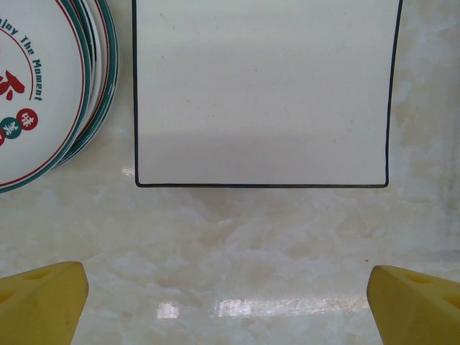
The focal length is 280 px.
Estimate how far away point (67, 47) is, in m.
0.206
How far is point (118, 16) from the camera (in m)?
0.237
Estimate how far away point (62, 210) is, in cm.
26.1
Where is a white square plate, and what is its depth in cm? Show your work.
Location: (262, 93)
Edges: (134, 93), (391, 93)
Apparent size = 391 − 134 = 257 px
Real size ≈ 22.9 cm
Distance = focal length × real size ÷ apparent size = 280 × 22.9 ÷ 257 = 24.9 cm
